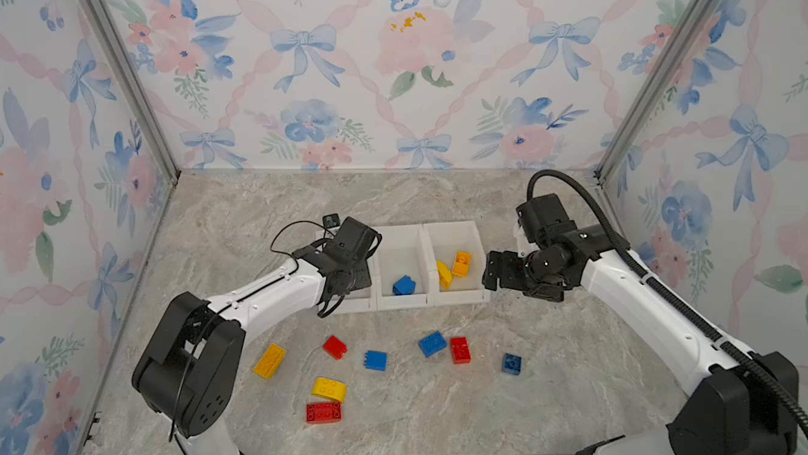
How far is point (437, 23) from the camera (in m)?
0.949
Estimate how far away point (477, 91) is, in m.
1.075
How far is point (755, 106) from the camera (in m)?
0.793
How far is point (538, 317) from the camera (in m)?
0.966
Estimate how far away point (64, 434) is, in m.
0.828
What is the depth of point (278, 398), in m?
0.859
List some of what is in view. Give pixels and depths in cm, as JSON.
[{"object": "dark blue lego brick", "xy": [512, 364], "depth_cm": 88.7}, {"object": "yellow curved lego piece", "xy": [445, 271], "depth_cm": 100.2}, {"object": "blue lego brick", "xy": [373, 360], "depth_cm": 90.6}, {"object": "red lego brick", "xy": [318, 411], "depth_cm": 82.5}, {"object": "small red lego brick", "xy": [335, 346], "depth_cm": 91.6}, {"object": "red lego brick", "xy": [461, 355], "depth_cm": 89.1}]
